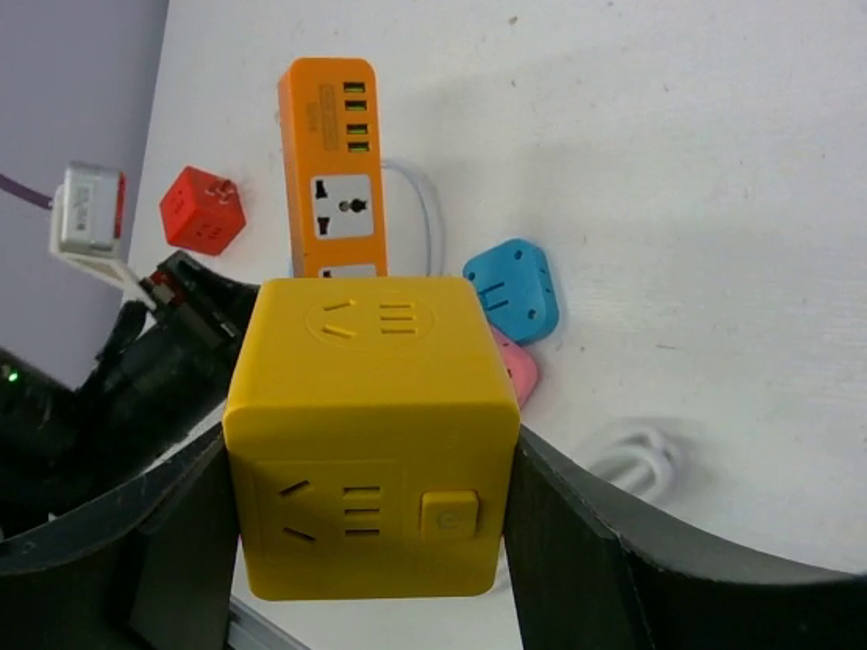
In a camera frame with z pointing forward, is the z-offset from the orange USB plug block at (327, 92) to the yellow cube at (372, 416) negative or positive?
negative
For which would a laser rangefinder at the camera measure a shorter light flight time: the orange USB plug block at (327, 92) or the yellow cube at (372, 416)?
the yellow cube
